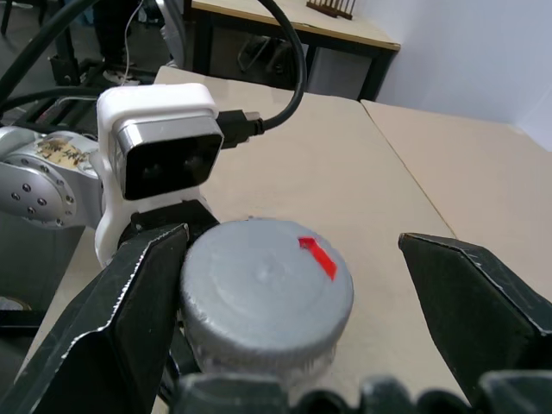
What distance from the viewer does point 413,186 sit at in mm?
476

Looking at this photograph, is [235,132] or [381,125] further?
[381,125]

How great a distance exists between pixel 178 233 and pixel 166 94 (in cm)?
6.9

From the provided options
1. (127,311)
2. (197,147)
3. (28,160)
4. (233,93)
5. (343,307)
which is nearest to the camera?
(127,311)

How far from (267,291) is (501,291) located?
0.161 ft

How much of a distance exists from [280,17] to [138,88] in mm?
101

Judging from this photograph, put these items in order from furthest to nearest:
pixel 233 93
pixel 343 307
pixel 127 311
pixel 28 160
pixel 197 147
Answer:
pixel 233 93, pixel 28 160, pixel 197 147, pixel 343 307, pixel 127 311

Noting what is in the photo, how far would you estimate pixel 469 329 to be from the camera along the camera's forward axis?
0.071 meters

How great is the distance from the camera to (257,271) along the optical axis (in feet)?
0.285

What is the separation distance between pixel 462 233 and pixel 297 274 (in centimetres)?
39.6

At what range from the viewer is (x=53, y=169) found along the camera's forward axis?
211 mm

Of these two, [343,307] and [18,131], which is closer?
[343,307]

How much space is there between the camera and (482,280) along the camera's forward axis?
0.223ft

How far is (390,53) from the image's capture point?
3.908 ft

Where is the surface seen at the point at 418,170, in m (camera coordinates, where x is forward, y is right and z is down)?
(0.519, 0.226, -0.057)

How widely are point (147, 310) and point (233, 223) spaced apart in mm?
38

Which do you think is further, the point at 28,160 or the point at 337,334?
the point at 28,160

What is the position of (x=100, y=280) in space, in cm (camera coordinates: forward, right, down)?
(6.5, -3.3, 1.4)

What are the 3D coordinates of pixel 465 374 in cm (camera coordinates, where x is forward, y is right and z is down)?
(7.3, 4.2, 3.6)

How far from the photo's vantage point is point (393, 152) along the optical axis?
1.808 feet

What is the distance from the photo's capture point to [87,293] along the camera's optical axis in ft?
0.207

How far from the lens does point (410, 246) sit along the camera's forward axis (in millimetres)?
96

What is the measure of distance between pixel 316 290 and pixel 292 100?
0.447 feet
